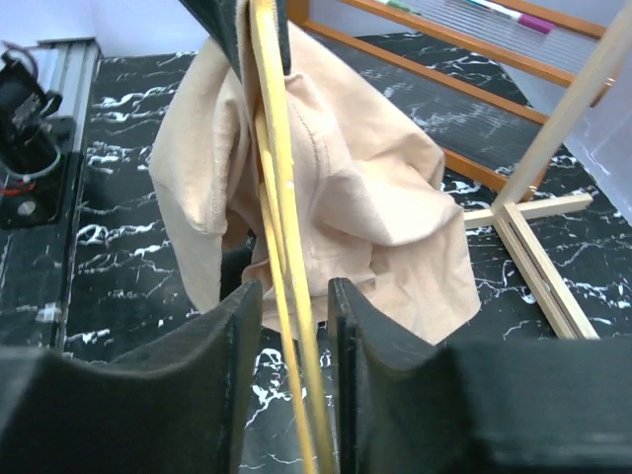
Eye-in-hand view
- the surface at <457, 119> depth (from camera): 61.6 centimeters
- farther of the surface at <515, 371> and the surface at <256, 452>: the surface at <256, 452>
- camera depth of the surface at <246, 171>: 22.5 centimeters
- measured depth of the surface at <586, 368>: 3.2 centimeters
